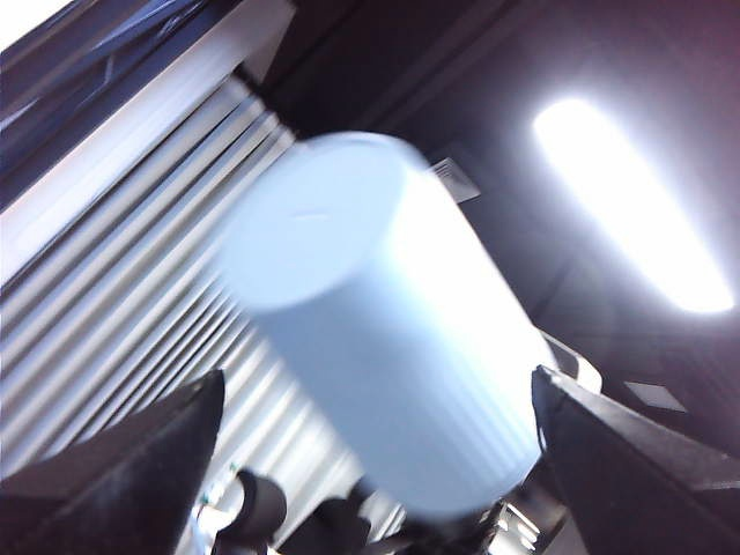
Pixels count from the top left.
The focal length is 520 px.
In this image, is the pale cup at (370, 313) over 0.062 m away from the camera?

yes

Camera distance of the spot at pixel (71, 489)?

about 0.078 m

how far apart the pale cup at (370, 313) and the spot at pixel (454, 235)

about 0.039 m

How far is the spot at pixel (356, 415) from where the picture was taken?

about 0.162 m

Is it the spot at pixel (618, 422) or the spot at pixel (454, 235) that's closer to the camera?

the spot at pixel (618, 422)

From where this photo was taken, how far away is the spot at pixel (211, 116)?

about 2.653 m

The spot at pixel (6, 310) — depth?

about 2.273 m

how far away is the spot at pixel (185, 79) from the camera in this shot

about 2.493 m

